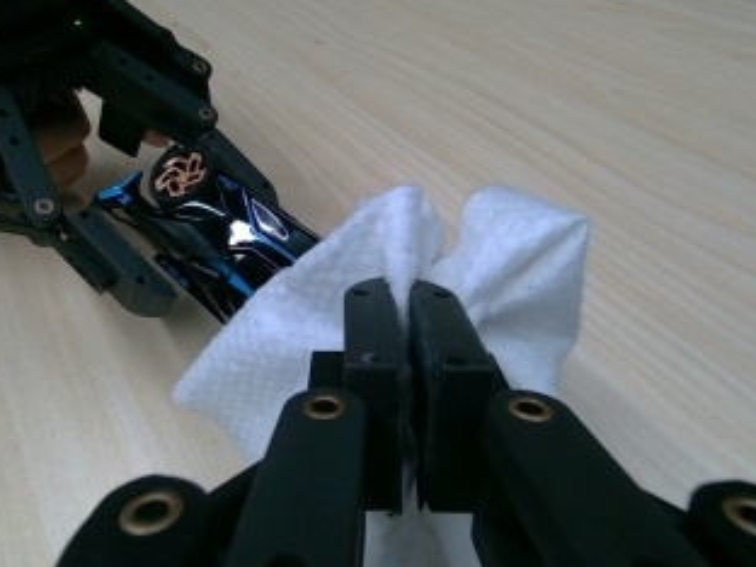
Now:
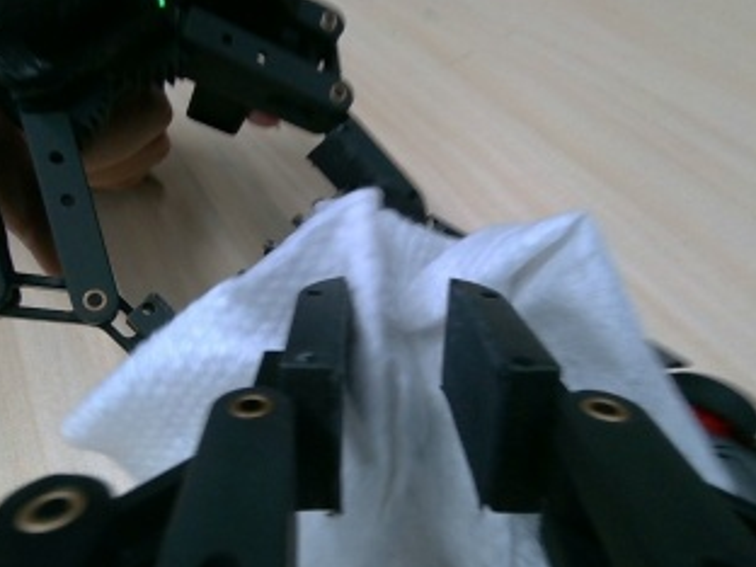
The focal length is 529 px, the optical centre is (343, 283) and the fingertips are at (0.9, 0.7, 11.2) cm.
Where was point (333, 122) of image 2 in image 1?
[202, 134]
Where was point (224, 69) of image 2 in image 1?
[120, 81]
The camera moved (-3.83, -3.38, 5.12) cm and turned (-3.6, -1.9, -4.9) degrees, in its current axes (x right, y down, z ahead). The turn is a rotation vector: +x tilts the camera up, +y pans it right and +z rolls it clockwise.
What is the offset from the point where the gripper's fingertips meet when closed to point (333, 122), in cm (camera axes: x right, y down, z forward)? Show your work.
In image 1: (202, 134)
Lens distortion: small
With the camera's turn undone = (202, 134) rotated by (3.6, 1.9, 4.9) degrees = (233, 88)
Parallax in x = 233 - 333 = -100 px
Pixels from centre = 233 - 343 = -110 px
Depth = (focal length * move right - pixels from centre * move ahead) / parallax = (529 * (-3.83) - (-110) * 5.12) / (-100) = (-2026.07 - (-563.2)) / (-100) = -1462.87 / (-100) = 14.6 cm
Right of the camera = (x - centre x) * depth / focal length = (333 - 343) * 14.6 / 529 = -0.3 cm
Down from the camera = (y - centre y) * depth / focal length = (122 - 283) * 14.6 / 529 = -4.4 cm
Offset = (right, down, depth) - fingertips = (-0.3, -4.4, 14.6) - (0.9, 0.7, 11.2) = (-1.2, -5.1, 3.4) cm
Between the fingers? no
